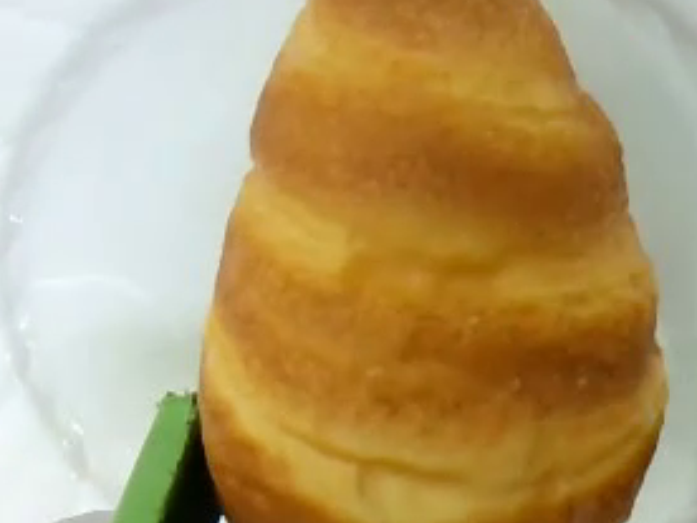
### Taking depth into account, what's the distance between the bread at x=428, y=291 and the point at x=71, y=253? A rough figure will do.
Best guess: 72 millimetres.

### How far off is the point at x=109, y=448 from whoever took this picture? A rough figure will do.
About 172 millimetres.

### Give the depth of the bread at x=428, y=291 relative to the camera. A rough figure will do.
Roughly 108 millimetres.

